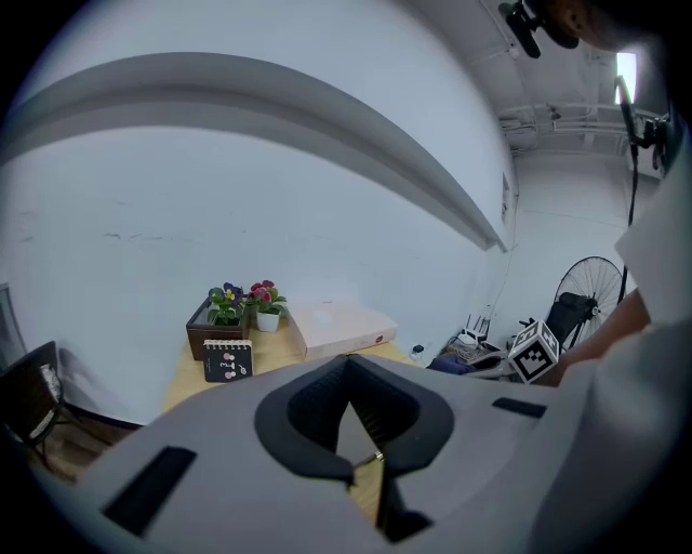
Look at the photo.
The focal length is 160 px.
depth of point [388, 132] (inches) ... 18.3
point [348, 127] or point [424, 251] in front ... point [348, 127]
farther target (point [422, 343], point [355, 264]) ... point [422, 343]
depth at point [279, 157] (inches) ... 16.7
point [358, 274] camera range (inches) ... 27.0
